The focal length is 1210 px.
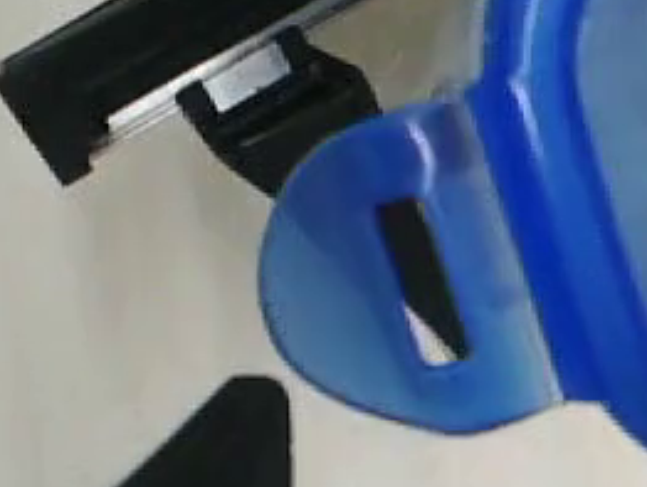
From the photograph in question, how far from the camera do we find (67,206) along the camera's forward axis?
0.296 meters

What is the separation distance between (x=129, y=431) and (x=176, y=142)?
0.070m

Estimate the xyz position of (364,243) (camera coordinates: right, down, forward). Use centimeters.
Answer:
(0.5, 0.0, 13.9)

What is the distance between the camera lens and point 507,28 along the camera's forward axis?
0.127m

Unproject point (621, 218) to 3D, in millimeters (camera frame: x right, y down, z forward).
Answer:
(31, -3, 127)

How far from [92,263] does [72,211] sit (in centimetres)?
1.3

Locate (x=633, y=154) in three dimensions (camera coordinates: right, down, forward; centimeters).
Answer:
(3.3, -0.9, 12.7)

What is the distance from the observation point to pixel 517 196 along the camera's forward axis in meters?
0.128

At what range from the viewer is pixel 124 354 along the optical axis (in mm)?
298

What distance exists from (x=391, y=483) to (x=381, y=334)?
0.172 meters

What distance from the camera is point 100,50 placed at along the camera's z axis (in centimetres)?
19.6

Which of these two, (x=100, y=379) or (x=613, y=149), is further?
(x=100, y=379)

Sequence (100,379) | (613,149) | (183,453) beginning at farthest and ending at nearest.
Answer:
(100,379) → (613,149) → (183,453)

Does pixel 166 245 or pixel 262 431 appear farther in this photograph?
pixel 166 245

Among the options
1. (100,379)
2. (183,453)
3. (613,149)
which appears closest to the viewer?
(183,453)

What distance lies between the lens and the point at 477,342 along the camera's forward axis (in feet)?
0.438

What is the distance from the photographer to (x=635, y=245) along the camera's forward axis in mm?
127

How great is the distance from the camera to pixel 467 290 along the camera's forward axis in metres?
0.133

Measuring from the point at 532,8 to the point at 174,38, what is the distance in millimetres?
83

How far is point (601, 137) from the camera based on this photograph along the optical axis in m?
0.126

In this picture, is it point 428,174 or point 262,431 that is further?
point 428,174

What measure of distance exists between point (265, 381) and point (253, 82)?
91 mm
